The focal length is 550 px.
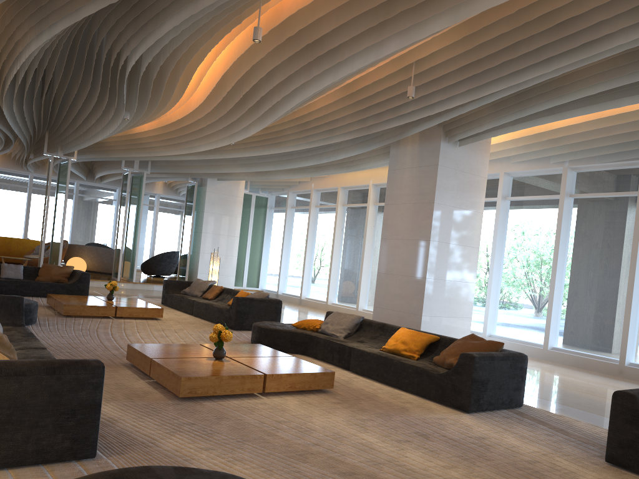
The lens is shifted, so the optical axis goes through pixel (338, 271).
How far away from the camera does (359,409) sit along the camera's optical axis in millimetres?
5056

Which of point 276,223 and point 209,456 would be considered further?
point 276,223

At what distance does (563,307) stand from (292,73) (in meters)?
6.36

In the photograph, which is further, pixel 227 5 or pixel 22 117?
pixel 22 117

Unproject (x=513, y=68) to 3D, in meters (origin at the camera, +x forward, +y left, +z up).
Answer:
(5.96, -1.89, 2.18)

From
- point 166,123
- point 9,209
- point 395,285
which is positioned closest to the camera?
point 395,285

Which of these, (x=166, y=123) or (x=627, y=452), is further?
(x=166, y=123)

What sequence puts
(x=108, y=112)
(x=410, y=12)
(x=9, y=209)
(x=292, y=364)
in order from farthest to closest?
(x=9, y=209) → (x=108, y=112) → (x=292, y=364) → (x=410, y=12)

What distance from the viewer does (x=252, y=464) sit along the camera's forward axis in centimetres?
343

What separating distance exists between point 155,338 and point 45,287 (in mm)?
4970

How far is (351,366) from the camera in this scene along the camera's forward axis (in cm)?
676

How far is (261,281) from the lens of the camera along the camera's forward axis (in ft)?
61.8

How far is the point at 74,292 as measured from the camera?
11606mm

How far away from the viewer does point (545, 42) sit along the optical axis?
5.40 meters

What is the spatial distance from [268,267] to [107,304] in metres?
9.48

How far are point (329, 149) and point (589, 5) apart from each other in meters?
7.11

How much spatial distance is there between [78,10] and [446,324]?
6.90 meters

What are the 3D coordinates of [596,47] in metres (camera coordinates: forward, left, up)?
(5.11, -2.38, 2.07)

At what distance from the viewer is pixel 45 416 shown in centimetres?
305

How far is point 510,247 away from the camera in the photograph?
11.0 meters

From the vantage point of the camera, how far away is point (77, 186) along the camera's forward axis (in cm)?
2149

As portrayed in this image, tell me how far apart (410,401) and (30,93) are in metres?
11.2

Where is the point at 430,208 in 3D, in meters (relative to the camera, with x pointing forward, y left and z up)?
(9.16, -1.52, 1.05)
